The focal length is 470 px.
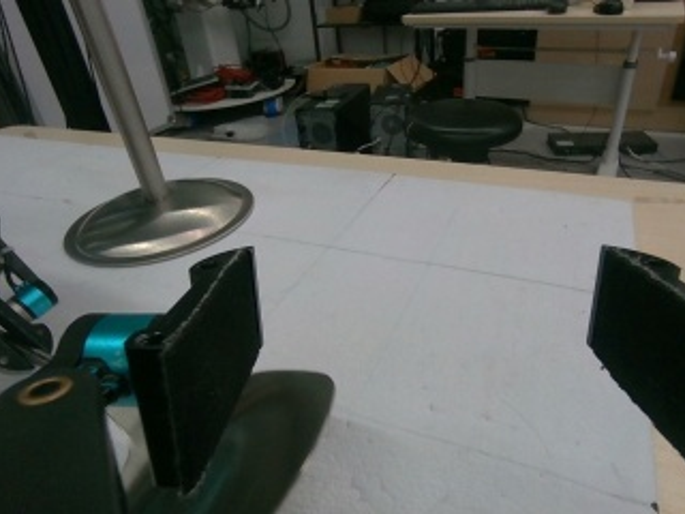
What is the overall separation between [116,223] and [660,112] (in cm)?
240.6

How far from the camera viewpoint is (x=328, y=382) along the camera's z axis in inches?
8.95

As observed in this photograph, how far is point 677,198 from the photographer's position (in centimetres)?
35.2

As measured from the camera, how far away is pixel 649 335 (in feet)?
0.260

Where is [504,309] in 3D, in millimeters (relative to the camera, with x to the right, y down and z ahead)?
(93, 30, 259)

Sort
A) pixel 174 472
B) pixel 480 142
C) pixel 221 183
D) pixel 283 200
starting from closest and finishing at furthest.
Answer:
1. pixel 174 472
2. pixel 283 200
3. pixel 221 183
4. pixel 480 142

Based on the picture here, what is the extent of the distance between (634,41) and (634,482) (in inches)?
71.58

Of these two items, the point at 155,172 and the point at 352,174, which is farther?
the point at 352,174

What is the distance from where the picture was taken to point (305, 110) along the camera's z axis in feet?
5.740

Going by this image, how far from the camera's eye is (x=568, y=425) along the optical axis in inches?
7.58

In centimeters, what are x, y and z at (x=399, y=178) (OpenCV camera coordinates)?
(5.2, -7.1, 42.0)

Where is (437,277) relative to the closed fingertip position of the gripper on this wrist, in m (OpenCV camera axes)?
(0.044, 0.006, 0.180)

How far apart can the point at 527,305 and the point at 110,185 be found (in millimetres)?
404

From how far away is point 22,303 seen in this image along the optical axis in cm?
22.9

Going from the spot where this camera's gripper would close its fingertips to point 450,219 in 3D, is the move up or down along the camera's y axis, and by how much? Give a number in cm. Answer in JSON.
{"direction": "up", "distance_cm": 3.5}

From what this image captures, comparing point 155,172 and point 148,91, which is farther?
point 148,91

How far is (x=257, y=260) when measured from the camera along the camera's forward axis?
32.8 centimetres

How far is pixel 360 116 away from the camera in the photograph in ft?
6.187

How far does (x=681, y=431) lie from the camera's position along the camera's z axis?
0.072 m

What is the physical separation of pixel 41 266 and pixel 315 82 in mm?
2655

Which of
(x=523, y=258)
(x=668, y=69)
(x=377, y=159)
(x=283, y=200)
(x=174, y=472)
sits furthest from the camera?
(x=668, y=69)

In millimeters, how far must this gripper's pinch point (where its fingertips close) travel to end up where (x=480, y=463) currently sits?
113

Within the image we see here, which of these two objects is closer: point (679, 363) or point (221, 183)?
point (679, 363)

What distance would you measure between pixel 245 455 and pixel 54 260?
0.246 meters

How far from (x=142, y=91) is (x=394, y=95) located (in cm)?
141.7

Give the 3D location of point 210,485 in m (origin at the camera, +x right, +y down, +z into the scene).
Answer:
(-0.052, 0.090, 0.188)

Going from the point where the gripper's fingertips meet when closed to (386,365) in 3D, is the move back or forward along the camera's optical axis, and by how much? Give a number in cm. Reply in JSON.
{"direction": "forward", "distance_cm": 12.3}
